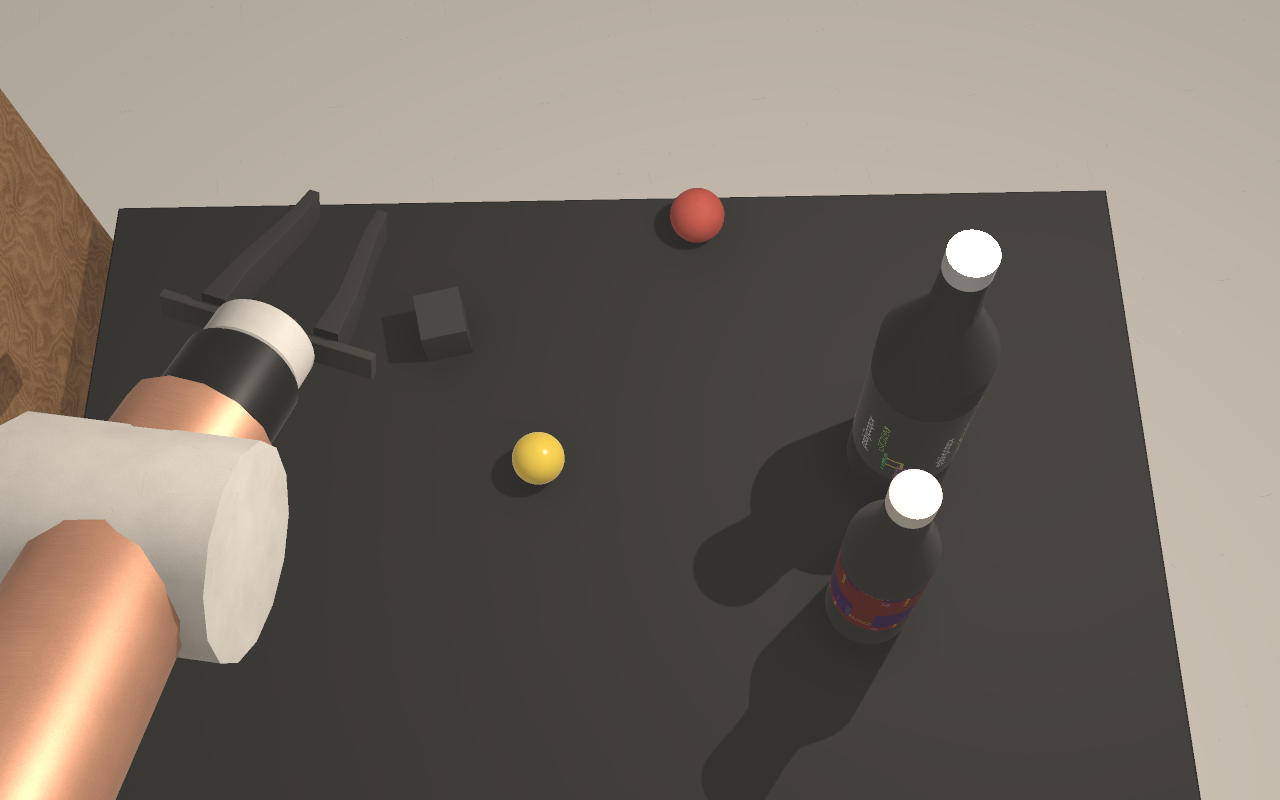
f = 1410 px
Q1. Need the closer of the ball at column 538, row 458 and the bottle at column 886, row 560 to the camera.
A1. The bottle.

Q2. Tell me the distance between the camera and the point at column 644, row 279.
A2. 1.116 metres, roughly.

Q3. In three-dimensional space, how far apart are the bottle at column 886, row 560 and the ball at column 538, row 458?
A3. Around 0.284 metres.

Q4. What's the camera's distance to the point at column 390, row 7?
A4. That's 2.370 metres.

